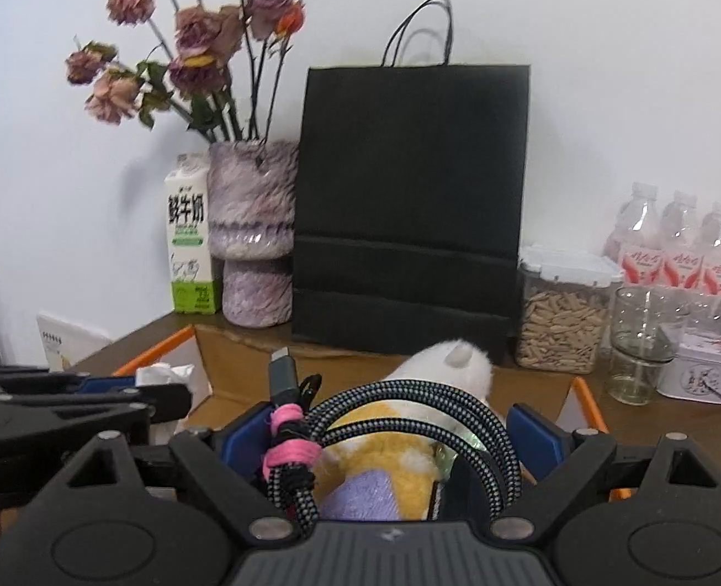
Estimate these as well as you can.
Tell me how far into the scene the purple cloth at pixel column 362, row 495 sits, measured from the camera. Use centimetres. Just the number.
19.2
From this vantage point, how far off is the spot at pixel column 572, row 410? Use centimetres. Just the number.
25.7
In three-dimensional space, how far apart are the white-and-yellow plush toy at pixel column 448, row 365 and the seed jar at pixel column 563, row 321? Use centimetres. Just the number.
22.9
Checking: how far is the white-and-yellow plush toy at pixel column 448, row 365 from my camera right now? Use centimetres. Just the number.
24.1
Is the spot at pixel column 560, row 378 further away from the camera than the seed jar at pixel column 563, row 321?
no
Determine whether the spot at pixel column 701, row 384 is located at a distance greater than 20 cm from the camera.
yes
